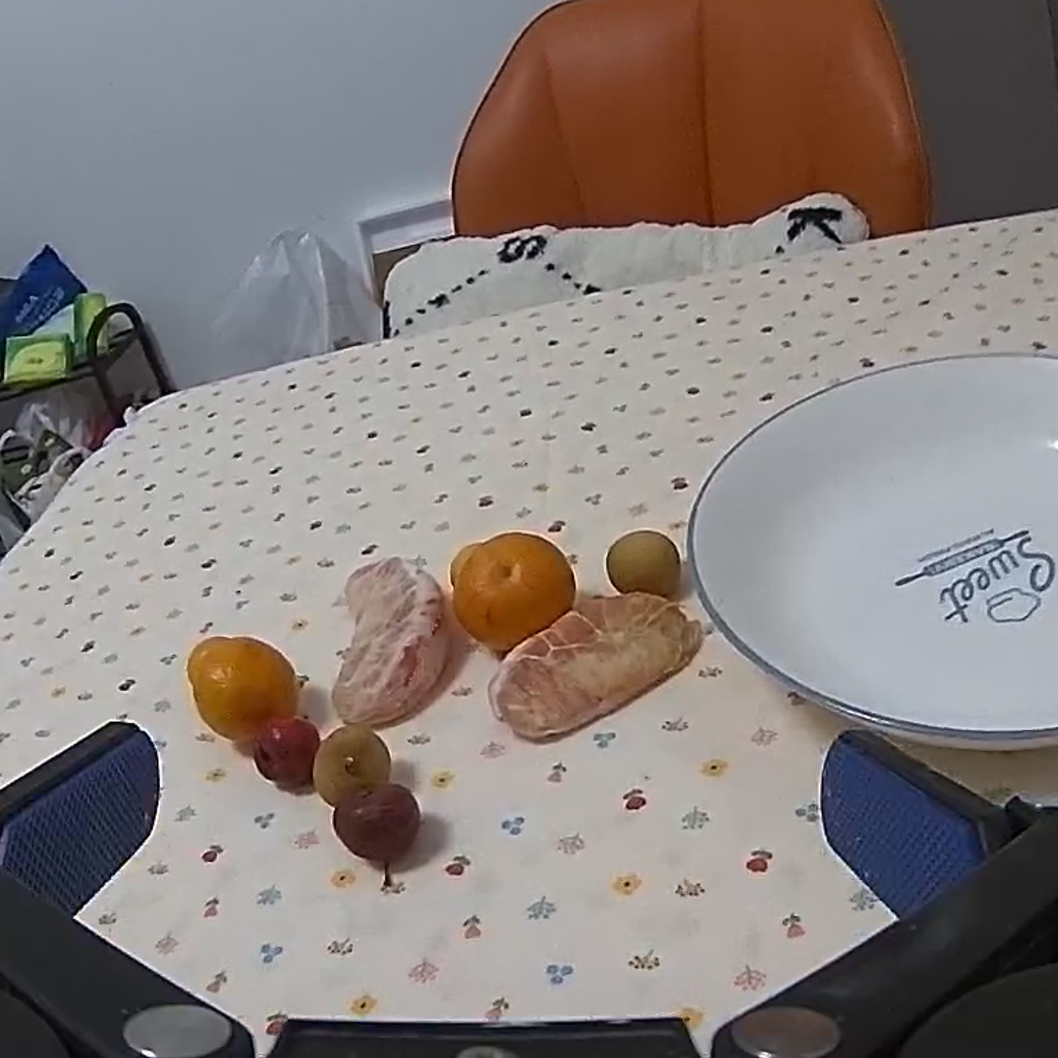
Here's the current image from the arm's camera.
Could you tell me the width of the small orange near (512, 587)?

About 4.4 centimeters

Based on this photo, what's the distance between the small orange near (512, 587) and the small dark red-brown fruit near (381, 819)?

About 9.7 centimeters

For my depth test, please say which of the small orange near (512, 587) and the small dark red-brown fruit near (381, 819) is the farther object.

The small orange

